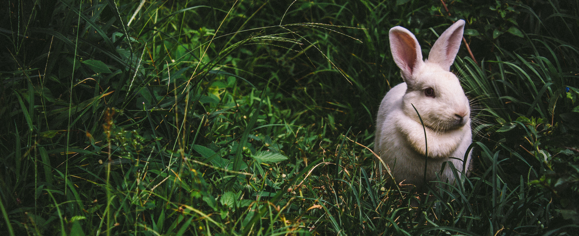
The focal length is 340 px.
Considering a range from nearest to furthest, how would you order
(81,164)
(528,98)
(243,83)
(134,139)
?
(134,139) → (81,164) → (528,98) → (243,83)

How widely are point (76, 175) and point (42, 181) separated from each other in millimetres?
221

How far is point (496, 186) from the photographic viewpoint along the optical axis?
2082mm

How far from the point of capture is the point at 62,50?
2.20m

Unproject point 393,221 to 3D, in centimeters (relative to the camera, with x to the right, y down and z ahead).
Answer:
(54, 54, 179)

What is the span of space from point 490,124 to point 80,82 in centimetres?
289

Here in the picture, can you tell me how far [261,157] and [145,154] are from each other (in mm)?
735

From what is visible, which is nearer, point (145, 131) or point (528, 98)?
point (145, 131)

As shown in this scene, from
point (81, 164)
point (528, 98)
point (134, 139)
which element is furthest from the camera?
point (528, 98)

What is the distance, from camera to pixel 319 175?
103 inches

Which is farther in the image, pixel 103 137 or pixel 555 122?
pixel 555 122

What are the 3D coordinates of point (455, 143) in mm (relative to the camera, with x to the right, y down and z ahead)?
(1099, 166, 2289)

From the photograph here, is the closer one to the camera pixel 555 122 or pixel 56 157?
pixel 56 157

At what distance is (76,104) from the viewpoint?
212 centimetres

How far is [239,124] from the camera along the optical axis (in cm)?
298

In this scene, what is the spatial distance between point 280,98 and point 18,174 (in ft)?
8.62

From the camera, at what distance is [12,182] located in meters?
1.79

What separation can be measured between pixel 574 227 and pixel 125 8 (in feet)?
10.2

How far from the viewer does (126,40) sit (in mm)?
2475

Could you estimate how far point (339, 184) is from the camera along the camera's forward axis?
2.41 m

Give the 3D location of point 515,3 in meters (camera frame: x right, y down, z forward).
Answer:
(1.78, -0.90, 2.71)

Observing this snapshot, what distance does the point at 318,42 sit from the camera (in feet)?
12.2

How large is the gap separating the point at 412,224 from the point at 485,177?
74 centimetres
